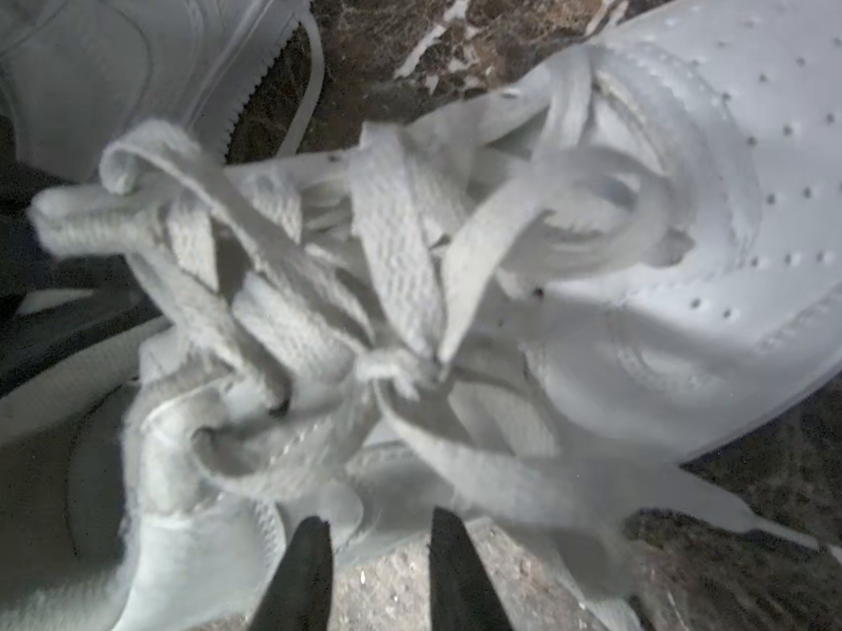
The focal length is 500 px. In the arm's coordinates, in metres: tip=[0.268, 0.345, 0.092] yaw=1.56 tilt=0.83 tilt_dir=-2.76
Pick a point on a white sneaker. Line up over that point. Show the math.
White sneaker: at (783, 165)
Where the gripper would land: (385, 533)
Error right in the picture: about 0.079 m
Error up in the picture: about 0.064 m
Picture right, in the arm's axes = (cos(yaw), sin(yaw)) = (cos(1.56), sin(1.56)) = (0.011, 1.000)
Picture up, in the arm's axes = (-sin(yaw), cos(yaw)) = (-1.000, 0.011)
Move = error right * picture right + error up * picture up = 0.079 * (0.011, 1.000) + 0.064 * (-1.000, 0.011) = (-0.063, 0.080) m
Target = tip + move = (0.268, 0.345) + (-0.063, 0.080) = (0.205, 0.425) m
Distance to move = sqrt((-0.063)^2 + 0.080^2) = 0.102 m
Lined up before moving (within 0.02 m)? 0.102 >= 0.02, so no
